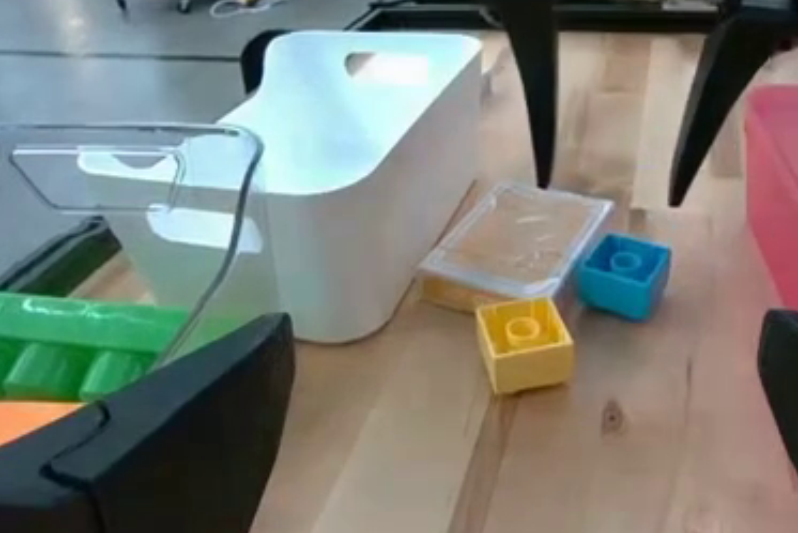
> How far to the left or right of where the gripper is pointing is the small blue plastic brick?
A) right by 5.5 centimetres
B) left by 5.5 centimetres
A
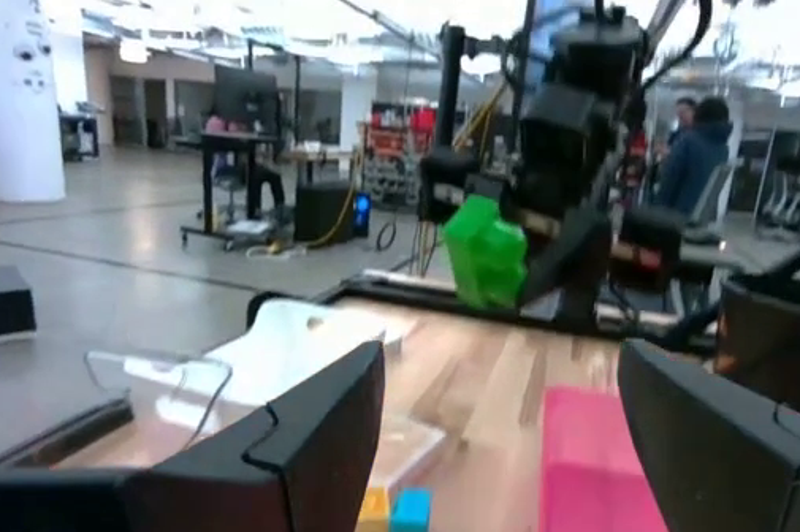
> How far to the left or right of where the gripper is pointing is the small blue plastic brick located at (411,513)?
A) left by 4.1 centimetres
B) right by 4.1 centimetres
A
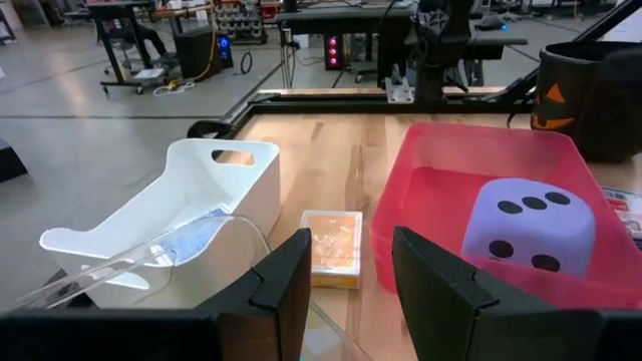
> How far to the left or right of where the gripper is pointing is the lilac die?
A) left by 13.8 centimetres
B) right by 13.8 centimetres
B
